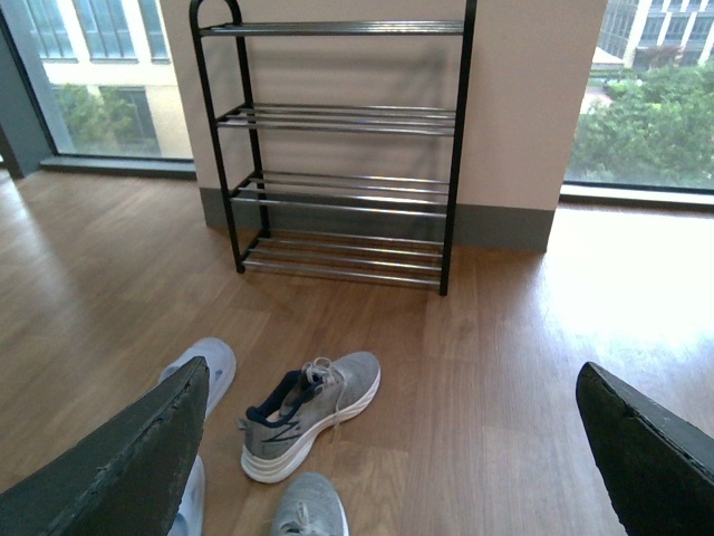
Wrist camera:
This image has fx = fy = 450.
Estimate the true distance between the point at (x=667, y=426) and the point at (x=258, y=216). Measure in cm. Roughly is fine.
Around 124cm, point to point.

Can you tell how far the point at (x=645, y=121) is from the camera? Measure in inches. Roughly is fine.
Roughly 52in from the viewpoint.

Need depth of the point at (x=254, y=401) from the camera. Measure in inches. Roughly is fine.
Estimated at 29in.

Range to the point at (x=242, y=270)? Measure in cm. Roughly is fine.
Roughly 106cm.

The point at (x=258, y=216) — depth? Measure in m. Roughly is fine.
Approximately 1.25m.

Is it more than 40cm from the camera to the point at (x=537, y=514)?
yes

